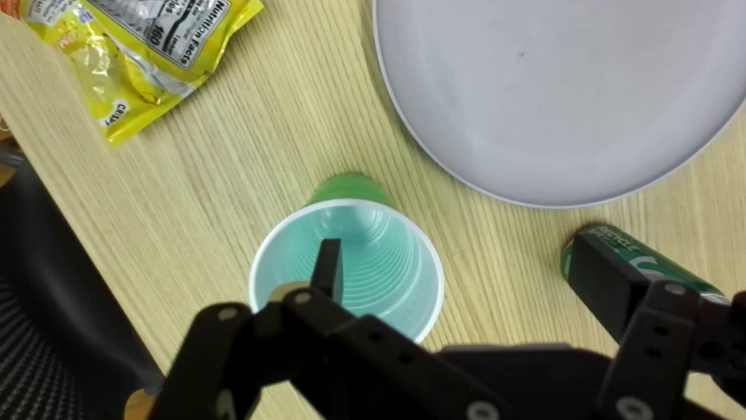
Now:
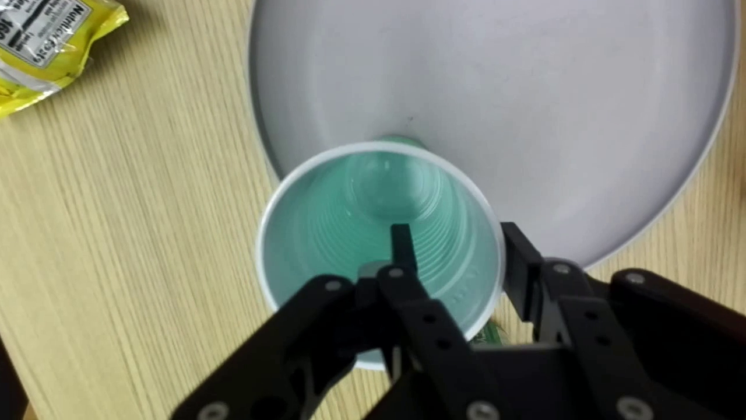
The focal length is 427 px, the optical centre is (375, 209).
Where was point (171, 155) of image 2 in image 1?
[299, 135]
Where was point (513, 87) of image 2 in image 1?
[607, 12]
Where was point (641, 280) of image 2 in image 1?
on the gripper
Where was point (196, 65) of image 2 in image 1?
[315, 44]
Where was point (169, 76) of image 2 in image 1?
[291, 58]
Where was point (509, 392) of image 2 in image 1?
on the gripper
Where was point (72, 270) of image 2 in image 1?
[215, 265]
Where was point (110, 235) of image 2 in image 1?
[249, 224]
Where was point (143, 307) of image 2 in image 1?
hidden
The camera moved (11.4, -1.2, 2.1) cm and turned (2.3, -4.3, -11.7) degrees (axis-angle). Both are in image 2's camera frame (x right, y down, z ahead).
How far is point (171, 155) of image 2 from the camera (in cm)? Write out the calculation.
Same point in image 1: (299, 135)
Lens distortion: small
With the camera's turn undone = (299, 135) rotated by (-2.3, 4.3, 11.7) degrees = (346, 143)
Parallax in x = 346 - 171 = 175 px
Pixels from centre = 346 - 375 = -29 px
Depth = (focal length * move right - pixels from centre * move ahead) / parallax = (427 * 11.4 - (-29) * 2.1) / 175 = (4867.8 - (-60.9)) / 175 = 4928.7 / 175 = 28.2 cm
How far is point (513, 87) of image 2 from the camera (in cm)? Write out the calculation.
Same point in image 1: (607, 12)
Lens distortion: small
With the camera's turn undone = (607, 12) rotated by (-2.3, 4.3, 11.7) degrees = (681, 79)
Parallax in x = 681 - 513 = 168 px
Pixels from centre = 681 - 375 = 306 px
Depth = (focal length * move right - pixels from centre * move ahead) / parallax = (427 * 11.4 - 306 * 2.1) / 168 = (4867.8 - 642.6) / 168 = 4225.2 / 168 = 25.1 cm
